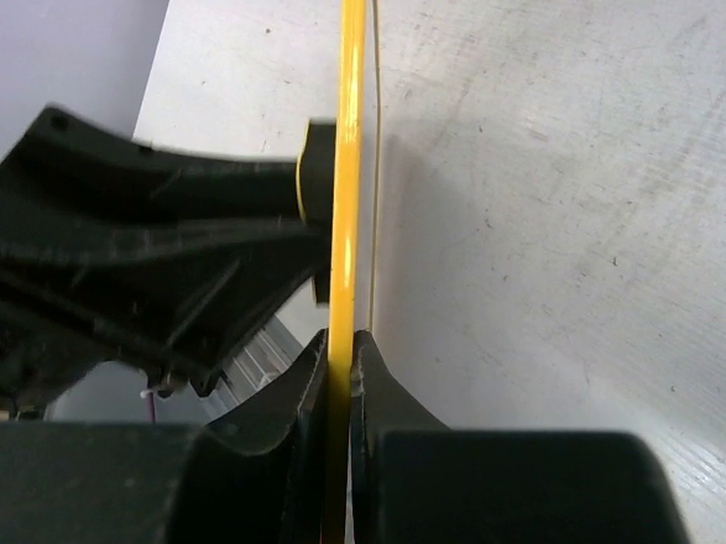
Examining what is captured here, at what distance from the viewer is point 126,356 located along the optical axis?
18.8cm

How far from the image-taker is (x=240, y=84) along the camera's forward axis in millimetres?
481

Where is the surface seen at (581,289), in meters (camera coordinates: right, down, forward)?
(0.109, 0.009, 0.239)

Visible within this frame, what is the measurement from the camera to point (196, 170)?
0.19 meters

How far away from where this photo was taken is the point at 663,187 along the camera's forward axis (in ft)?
0.72

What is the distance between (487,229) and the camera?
0.915 ft

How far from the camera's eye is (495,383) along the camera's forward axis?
267mm

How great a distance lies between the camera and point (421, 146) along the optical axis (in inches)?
12.52

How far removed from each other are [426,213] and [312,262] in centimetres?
15.1

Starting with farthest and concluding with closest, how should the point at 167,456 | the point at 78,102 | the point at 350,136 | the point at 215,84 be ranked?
the point at 78,102, the point at 215,84, the point at 350,136, the point at 167,456

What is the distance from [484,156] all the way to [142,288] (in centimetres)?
19.9

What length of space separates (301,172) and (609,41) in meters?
0.18

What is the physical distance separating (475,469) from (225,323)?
173 millimetres

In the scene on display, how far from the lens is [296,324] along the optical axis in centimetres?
39.2

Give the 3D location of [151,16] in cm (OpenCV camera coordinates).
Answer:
(-28.2, -34.0, 65.2)

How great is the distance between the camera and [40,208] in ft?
0.53

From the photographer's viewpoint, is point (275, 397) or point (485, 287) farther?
point (485, 287)

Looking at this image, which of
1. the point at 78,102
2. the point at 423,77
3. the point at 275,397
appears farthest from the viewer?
the point at 78,102

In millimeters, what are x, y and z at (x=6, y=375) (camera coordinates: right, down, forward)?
(-164, 48, 220)

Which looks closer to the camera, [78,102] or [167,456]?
[167,456]

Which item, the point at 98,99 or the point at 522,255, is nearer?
the point at 522,255

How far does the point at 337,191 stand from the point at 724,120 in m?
0.19

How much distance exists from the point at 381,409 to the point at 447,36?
28.8cm
